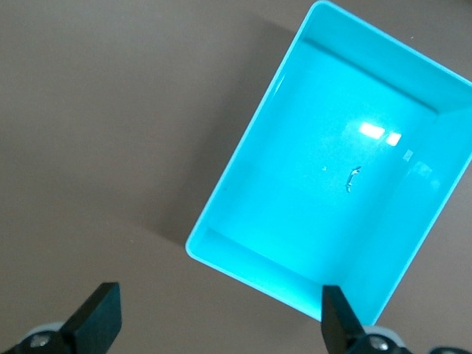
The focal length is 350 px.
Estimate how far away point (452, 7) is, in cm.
46.9
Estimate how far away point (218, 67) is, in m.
0.47
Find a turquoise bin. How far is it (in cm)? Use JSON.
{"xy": [364, 134], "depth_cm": 48.2}
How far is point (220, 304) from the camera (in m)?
0.50
